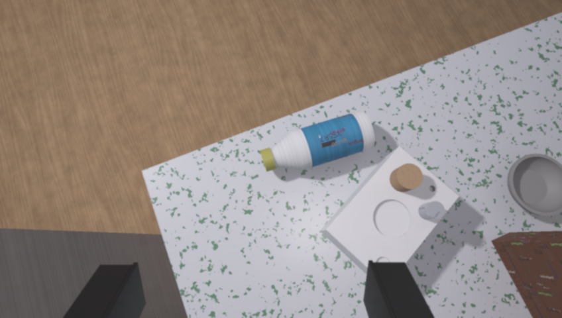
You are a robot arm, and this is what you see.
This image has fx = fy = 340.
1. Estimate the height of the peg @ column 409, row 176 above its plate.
1 inch
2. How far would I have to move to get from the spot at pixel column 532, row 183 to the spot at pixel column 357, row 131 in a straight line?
10 inches
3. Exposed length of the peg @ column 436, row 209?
1 inch
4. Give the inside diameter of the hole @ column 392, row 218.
2 inches
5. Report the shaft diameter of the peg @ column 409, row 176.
1 inch
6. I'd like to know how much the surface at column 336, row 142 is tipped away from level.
22 degrees
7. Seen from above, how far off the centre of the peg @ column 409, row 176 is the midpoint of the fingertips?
7 inches
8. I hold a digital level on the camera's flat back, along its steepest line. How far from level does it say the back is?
13 degrees
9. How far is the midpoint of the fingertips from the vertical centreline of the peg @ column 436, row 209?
8 inches
